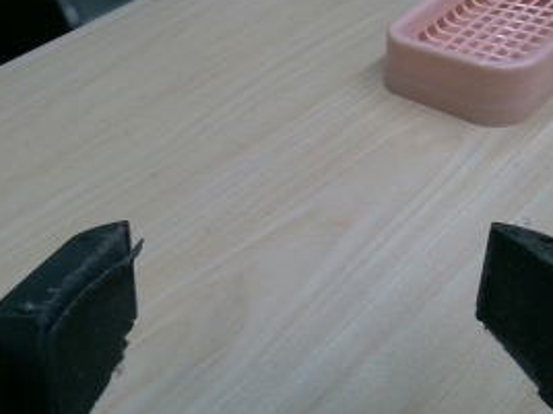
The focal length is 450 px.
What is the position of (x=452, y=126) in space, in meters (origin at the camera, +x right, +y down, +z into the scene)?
(0.094, -0.043, 0.240)

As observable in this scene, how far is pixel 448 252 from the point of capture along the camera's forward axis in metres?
0.189

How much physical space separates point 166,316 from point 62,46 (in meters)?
0.317

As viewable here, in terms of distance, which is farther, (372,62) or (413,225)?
(372,62)

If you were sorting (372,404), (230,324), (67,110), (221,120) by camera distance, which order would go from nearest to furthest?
1. (372,404)
2. (230,324)
3. (221,120)
4. (67,110)

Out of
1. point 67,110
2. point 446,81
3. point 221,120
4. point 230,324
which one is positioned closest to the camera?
point 230,324

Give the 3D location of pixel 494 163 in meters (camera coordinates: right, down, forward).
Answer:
(0.105, -0.021, 0.218)

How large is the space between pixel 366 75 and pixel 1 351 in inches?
10.43

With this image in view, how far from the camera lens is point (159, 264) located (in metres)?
0.212

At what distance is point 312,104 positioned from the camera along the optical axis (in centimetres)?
27.6

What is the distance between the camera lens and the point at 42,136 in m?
0.306

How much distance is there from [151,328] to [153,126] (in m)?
0.147

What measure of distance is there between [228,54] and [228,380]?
0.805 feet

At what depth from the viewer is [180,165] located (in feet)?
0.846

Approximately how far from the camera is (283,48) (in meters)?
0.327

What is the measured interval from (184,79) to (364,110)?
0.447 ft

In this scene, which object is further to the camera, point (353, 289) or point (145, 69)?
point (145, 69)

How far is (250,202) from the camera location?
229 mm

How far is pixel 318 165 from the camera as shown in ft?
0.782

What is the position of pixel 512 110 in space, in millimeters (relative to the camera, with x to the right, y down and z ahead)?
(118, -49, 227)

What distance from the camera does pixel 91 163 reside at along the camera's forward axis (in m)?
0.275

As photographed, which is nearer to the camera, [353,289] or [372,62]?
[353,289]

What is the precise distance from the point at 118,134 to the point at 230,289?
0.150 meters
